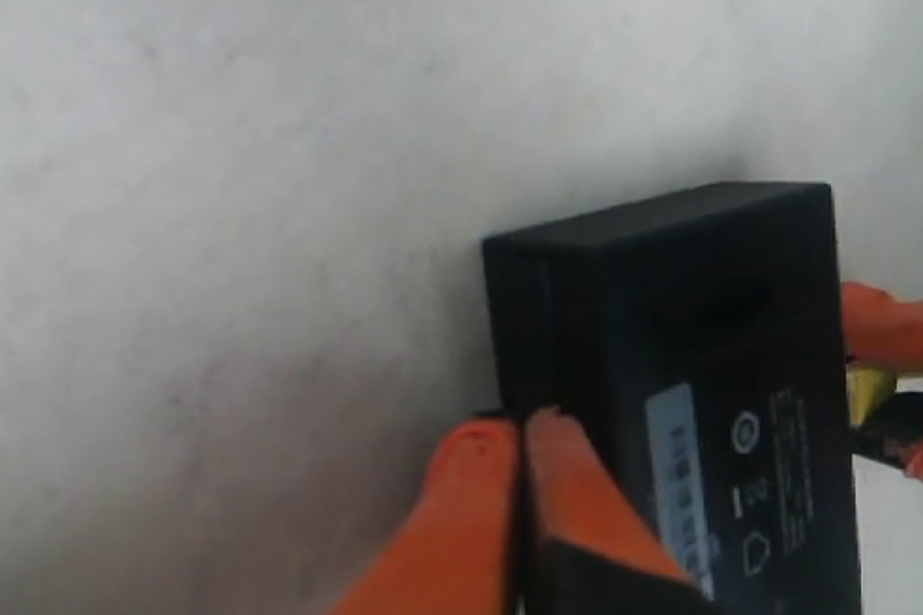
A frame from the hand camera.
Laterally, the box at pixel (687, 330) lies away from the gripper tips by 2 cm to the right.
